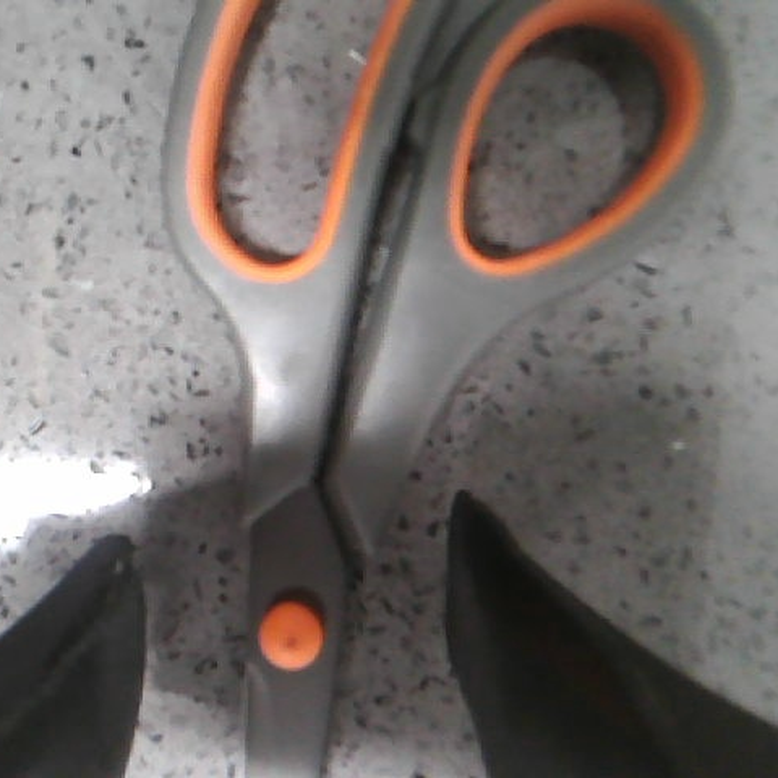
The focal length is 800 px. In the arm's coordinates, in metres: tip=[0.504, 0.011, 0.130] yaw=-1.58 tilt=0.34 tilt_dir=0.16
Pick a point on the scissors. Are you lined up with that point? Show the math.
Scissors: pixel (344, 401)
Spot straight below the gripper: (306, 575)
Error right in the picture ≈ 0.006 m
Error up in the picture ≈ 0.027 m
Picture right, in the arm's axes = (cos(yaw), sin(yaw)) = (cos(-1.58), sin(-1.58)) = (-0.009, -1.000)
Picture up, in the arm's axes = (-sin(yaw), cos(yaw)) = (1.000, -0.009)
Move = error right × picture right + error up × picture up = 0.006 × (-0.009, -1.000) + 0.027 × (1.000, -0.009) = (0.027, -0.006) m
New position = tip + move = (0.504, 0.011) + (0.027, -0.006) = (0.531, 0.005) m
Length of the move = √(0.027² + (-0.006)²) = 0.028 m
Lined up (within 0.02 m)? 0.028 ≥ 0.02, so no
